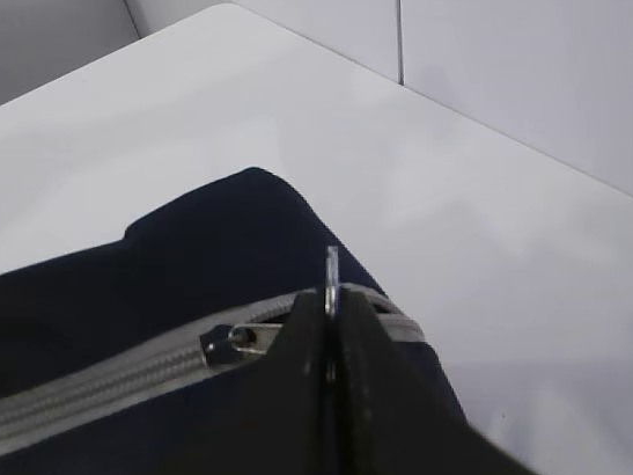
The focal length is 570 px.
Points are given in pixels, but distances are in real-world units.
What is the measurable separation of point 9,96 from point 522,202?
916mm

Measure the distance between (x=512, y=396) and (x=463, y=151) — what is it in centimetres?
23.0

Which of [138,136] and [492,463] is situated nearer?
[492,463]

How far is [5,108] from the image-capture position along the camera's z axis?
0.66 m

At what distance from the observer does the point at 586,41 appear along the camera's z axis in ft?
1.27

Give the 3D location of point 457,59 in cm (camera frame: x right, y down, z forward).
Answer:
(12.5, -15.7, 49.4)

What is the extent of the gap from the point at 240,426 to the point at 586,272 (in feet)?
1.24

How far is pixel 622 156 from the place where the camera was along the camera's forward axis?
0.42 meters

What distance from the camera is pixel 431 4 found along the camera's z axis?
0.48 metres

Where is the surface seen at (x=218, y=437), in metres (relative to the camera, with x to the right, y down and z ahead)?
(-0.012, 0.024, 0.071)

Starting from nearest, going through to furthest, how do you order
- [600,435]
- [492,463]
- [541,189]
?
[492,463]
[600,435]
[541,189]

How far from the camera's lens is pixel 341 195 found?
0.49 meters

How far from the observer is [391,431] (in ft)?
0.23

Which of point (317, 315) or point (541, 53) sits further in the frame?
point (541, 53)

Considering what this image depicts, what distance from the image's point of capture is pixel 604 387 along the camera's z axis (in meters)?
0.34

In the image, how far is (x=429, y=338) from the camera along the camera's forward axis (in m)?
0.39

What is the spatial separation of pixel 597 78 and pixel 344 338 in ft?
1.25

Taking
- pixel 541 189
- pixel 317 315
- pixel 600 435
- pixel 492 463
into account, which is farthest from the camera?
pixel 541 189

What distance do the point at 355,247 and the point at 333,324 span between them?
350 millimetres

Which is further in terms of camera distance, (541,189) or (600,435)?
(541,189)

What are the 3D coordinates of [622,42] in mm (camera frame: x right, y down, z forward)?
(202, -129, 367)

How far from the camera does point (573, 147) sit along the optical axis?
45.1 cm

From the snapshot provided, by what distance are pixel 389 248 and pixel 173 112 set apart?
11.93 inches
